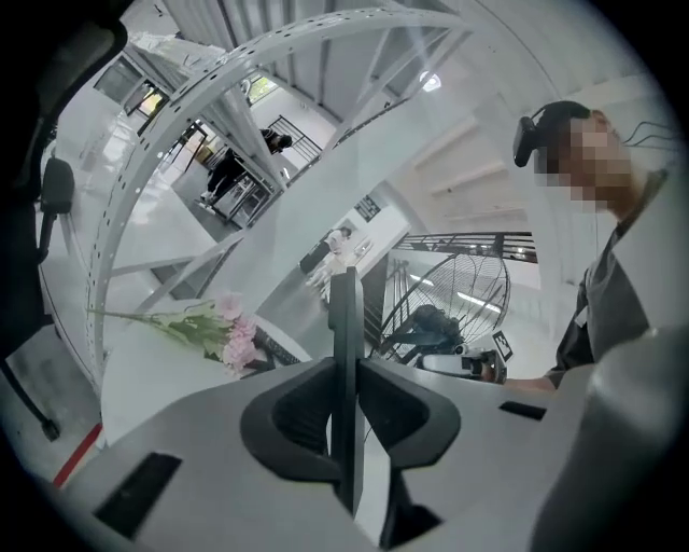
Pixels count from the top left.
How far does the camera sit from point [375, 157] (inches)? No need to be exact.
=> ~22 in
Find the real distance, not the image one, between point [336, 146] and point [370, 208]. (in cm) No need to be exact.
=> ~472 cm
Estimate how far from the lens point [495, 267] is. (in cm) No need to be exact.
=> ~218 cm
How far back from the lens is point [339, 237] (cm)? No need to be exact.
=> ~358 cm
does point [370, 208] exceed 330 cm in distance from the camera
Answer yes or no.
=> Yes
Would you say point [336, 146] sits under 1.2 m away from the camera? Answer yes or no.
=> Yes
